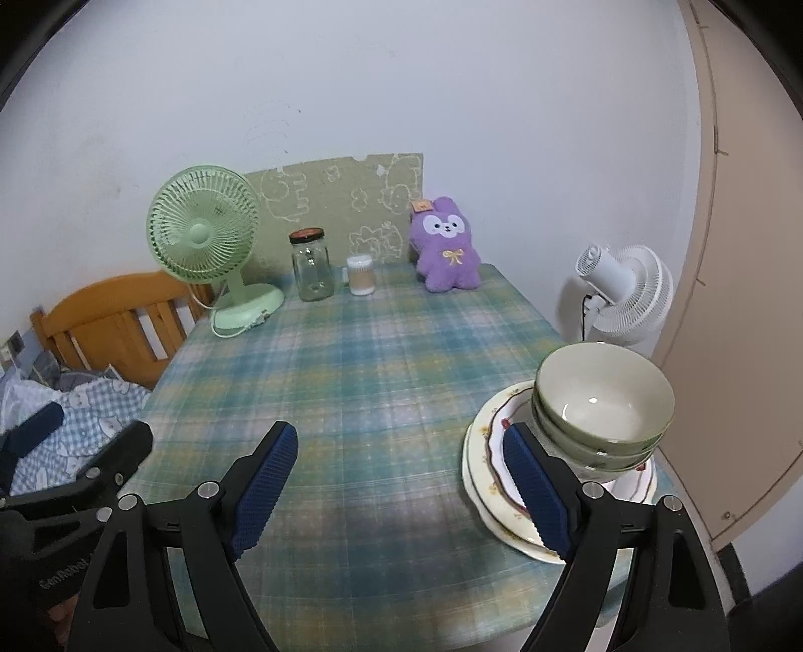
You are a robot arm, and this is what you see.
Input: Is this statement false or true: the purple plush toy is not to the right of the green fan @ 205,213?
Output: False.
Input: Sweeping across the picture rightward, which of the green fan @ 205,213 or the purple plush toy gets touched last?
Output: The purple plush toy.
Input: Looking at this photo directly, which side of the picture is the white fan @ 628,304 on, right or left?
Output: Right.
